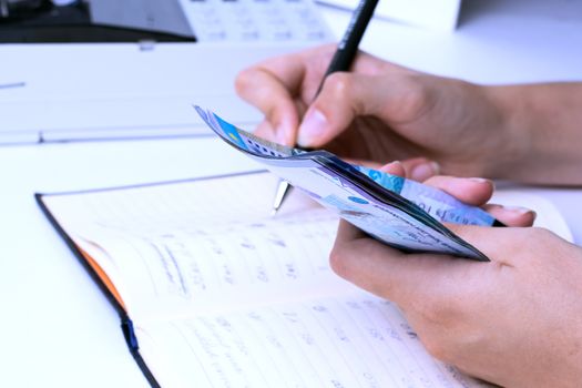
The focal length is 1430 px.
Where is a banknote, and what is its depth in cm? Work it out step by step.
Location: (364, 195)
Edges: (195, 106), (486, 257)
Span in the image = √((486 - 195)² + (257 - 106)²) = 328 px
Physical span ≈ 13.0 cm
Distance from the camera = focal length × physical span / span in the image = 1430 × 13.0 / 328 = 56.7 cm
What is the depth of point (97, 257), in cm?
68.6
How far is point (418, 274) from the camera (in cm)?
62.9
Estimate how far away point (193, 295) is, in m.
0.66
